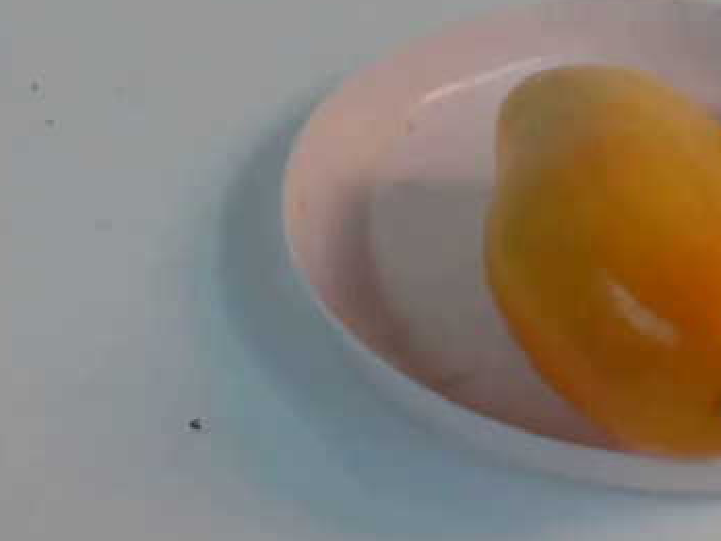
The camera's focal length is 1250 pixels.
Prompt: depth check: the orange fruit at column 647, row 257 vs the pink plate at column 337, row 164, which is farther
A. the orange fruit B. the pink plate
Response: B

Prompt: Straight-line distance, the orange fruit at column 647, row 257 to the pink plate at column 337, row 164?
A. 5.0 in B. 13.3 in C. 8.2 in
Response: A

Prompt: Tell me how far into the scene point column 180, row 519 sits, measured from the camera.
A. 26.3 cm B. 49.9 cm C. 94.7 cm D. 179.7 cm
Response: A

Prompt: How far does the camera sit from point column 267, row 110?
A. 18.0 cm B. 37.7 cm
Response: B

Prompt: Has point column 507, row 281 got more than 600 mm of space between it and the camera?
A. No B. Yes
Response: A

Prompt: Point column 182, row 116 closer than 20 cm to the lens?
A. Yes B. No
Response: B

